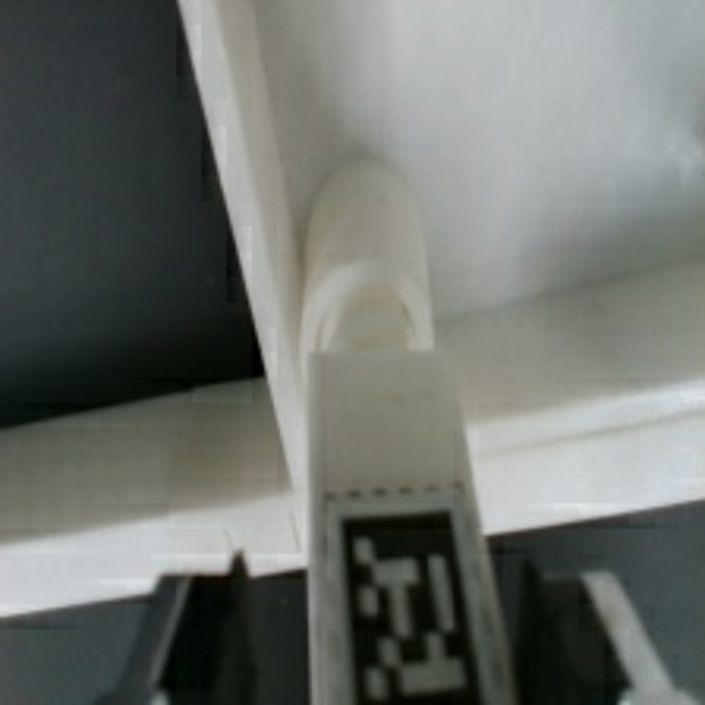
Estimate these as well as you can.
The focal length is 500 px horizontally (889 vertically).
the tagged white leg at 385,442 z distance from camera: 7.9 cm
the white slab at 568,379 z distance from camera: 13.3 cm
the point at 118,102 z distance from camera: 12.7 cm
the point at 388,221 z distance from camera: 12.1 cm
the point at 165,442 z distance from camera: 15.9 cm
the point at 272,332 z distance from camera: 11.7 cm
